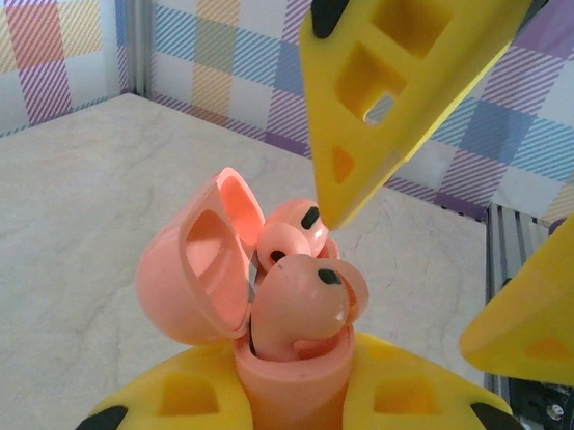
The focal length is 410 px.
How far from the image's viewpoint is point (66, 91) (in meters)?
0.710

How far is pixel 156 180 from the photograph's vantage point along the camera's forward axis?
1.908 ft

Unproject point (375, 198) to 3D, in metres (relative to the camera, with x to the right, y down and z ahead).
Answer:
(0.141, -0.027, 0.650)

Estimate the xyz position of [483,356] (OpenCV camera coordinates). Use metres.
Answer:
(0.034, 0.025, 0.071)

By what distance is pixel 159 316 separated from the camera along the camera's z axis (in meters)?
0.063

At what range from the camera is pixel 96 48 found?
737 millimetres

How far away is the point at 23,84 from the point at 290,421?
73.5 centimetres

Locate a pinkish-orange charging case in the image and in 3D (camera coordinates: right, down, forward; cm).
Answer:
(290, 381), at (0.1, 2.5, 6.2)

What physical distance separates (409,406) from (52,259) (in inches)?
17.75

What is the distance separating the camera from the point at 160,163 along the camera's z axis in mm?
620

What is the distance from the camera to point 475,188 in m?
0.708

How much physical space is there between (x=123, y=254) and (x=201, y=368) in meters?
0.420

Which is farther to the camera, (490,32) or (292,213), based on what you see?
(292,213)

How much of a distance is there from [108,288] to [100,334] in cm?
5.6

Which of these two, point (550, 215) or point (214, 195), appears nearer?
point (214, 195)

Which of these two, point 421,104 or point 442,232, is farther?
point 442,232

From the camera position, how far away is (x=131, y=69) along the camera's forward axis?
0.829 metres

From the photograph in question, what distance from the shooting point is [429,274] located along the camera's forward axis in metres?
0.522
